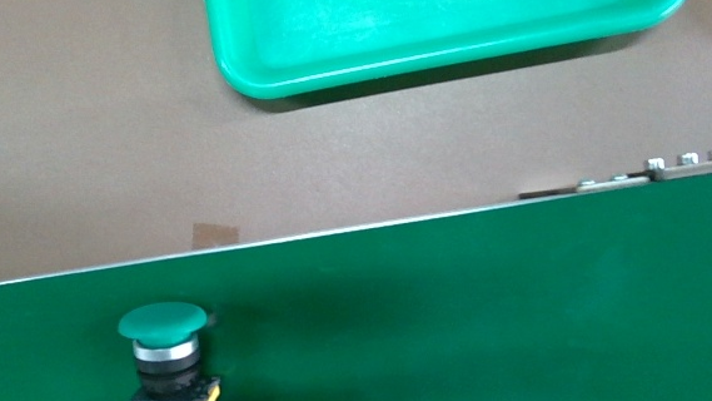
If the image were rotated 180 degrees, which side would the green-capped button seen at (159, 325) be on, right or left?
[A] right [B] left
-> [A] right
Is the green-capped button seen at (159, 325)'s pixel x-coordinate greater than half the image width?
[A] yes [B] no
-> [B] no
